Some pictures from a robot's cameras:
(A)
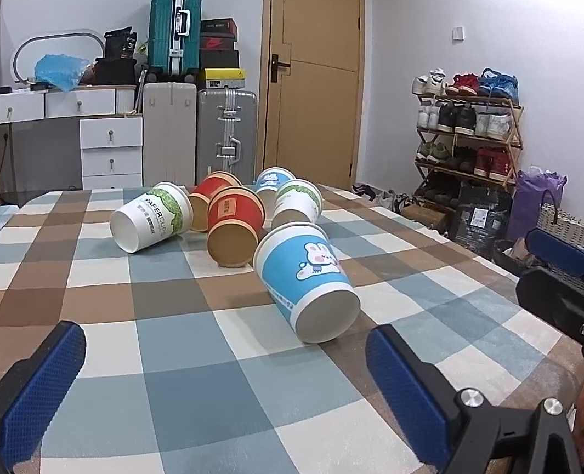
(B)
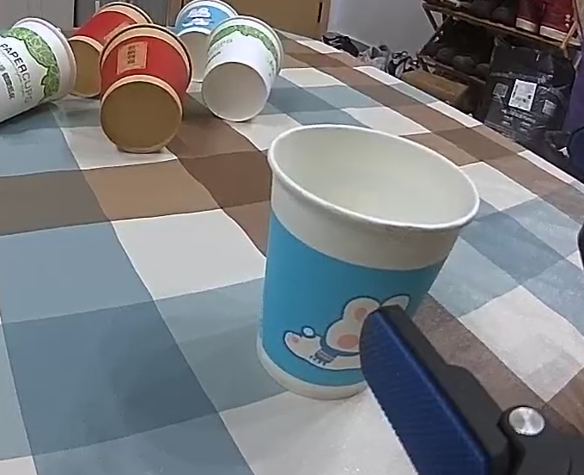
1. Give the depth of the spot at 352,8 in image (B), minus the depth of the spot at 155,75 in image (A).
5 ft.
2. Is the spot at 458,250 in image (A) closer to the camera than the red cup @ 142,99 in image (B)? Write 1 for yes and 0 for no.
0
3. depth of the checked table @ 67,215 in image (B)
1 ft.
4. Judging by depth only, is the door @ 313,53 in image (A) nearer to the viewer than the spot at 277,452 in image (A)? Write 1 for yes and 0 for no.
0
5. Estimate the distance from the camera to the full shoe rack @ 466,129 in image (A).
7 ft.
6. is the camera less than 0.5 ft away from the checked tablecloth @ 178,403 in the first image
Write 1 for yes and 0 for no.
0
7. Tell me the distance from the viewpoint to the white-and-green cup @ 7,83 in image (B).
1 ft.
